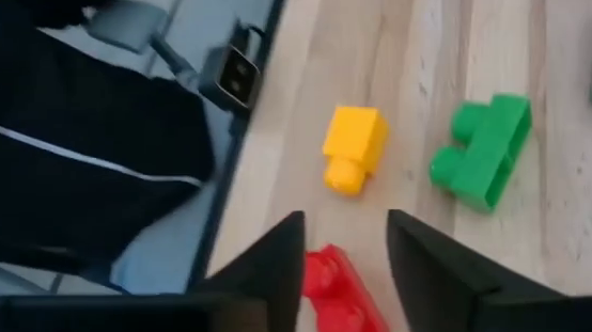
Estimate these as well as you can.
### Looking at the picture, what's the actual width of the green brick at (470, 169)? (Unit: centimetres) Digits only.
4.0

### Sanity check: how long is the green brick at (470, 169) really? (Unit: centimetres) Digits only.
6.5

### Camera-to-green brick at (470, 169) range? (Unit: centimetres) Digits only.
18.9

